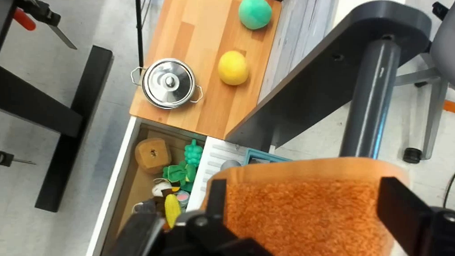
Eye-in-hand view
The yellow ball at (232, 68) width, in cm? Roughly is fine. 6 cm
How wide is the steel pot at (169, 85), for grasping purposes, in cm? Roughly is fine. 10 cm
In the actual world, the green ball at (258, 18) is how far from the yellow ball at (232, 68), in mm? 122 mm
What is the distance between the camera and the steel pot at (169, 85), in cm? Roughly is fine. 62 cm
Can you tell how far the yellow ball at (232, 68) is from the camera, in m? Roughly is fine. 0.63 m
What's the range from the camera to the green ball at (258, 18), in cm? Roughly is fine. 66 cm
